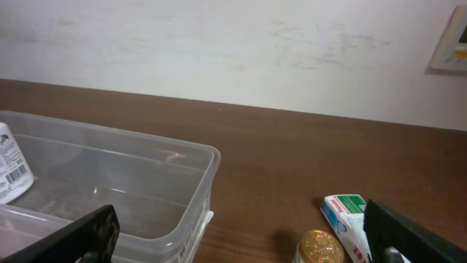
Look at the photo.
Q1. Robot, how far are your fingertips from the white bottle label seen at 17,178, in centimetres?
A1. 35.8

Q2. gripper pushed 7 cm where it points... still short of the gold-capped jar?
A2. yes

Q3. What is the fingertip distance to the container seen at 99,165, in centimetres?
A3. 28.8

Q4. Figure out whether the gold-capped jar lies left or right of the hand.
A4. right

Q5. Up or down in the image to point at the gold-capped jar?
A5. down

